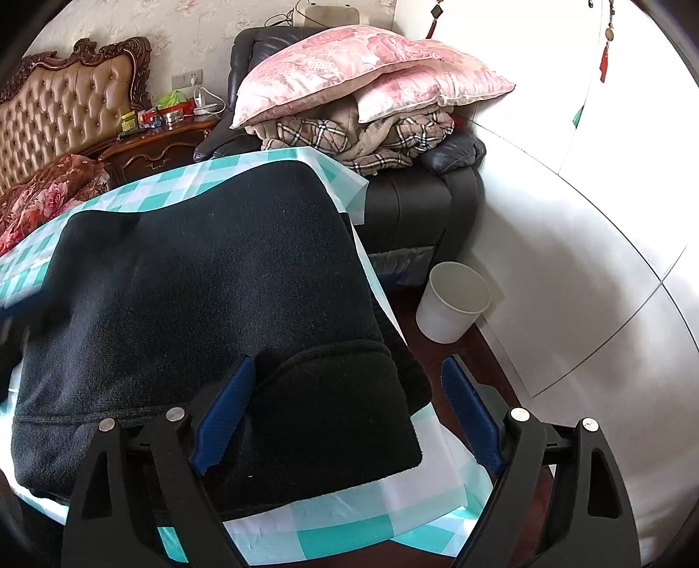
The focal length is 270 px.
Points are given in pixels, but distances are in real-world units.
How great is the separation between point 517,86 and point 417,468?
37.23 inches

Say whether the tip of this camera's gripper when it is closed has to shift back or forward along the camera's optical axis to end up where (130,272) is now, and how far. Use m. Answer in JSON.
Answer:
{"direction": "forward", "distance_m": 0.025}

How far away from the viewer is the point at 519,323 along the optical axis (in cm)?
77.4

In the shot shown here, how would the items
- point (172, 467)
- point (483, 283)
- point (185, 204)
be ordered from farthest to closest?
point (483, 283)
point (185, 204)
point (172, 467)

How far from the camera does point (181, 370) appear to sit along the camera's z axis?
0.118 meters

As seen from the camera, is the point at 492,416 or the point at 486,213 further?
the point at 486,213

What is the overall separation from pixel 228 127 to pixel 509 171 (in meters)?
0.877

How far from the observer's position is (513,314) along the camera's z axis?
796mm

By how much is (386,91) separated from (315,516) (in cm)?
81.9

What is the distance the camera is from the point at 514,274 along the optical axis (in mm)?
767

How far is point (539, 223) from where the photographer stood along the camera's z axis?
63.0 centimetres

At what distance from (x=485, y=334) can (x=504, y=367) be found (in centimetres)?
15.7

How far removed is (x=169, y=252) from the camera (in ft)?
0.570

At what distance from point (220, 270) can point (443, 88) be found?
767 mm

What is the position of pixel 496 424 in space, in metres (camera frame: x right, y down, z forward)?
(0.045, 0.042, 0.067)

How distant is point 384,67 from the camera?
50.5 centimetres

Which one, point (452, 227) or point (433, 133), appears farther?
point (452, 227)

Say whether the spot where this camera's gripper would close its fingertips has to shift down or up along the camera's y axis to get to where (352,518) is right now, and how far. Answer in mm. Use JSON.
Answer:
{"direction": "down", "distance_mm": 101}

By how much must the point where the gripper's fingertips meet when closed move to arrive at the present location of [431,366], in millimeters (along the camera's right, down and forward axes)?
(281, 234, 770)

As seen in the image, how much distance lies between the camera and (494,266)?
2.796ft

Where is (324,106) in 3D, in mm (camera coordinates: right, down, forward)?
(-76, -513, 628)

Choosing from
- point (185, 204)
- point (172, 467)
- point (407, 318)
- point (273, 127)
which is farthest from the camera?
point (407, 318)

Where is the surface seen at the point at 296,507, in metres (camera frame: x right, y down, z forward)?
(-0.033, 0.130, 0.120)

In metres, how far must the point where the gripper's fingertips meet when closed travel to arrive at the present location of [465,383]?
0.056

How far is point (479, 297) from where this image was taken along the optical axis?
0.878 metres

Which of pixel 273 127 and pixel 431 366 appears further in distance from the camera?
pixel 431 366
